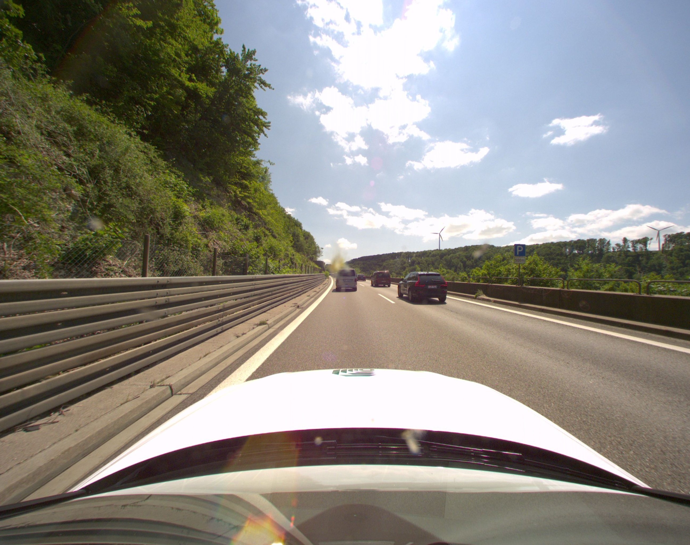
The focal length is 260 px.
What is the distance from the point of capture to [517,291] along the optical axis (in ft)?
39.6

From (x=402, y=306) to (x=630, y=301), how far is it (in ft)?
23.7

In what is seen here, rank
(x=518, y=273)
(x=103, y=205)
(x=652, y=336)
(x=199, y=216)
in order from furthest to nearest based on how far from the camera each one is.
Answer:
(x=518, y=273)
(x=199, y=216)
(x=103, y=205)
(x=652, y=336)

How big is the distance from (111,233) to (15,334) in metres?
4.21

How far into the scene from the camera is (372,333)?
6.65 m

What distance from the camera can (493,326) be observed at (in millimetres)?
7240

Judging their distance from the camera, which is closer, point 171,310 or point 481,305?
point 171,310

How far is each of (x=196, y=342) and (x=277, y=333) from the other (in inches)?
78.3

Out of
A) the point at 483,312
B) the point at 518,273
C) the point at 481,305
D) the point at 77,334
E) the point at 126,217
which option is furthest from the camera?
the point at 518,273

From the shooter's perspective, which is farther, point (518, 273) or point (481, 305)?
point (518, 273)

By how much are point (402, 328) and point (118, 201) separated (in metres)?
8.38

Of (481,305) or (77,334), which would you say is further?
(481,305)

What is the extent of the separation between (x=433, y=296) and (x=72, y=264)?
1234 centimetres

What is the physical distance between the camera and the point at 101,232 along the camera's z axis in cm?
574

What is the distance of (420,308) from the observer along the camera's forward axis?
1113cm

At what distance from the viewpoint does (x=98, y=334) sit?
3.10m

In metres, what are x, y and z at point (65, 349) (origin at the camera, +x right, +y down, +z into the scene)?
(-2.98, 0.81, 2.70)

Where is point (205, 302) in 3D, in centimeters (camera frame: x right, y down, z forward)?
(-300, 64, 536)

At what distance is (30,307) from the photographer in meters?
2.41

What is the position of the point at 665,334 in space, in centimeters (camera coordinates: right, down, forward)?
(723, 143, 592)

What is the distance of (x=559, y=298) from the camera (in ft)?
31.8

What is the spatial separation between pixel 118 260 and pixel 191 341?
372cm

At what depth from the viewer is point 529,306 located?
1037cm
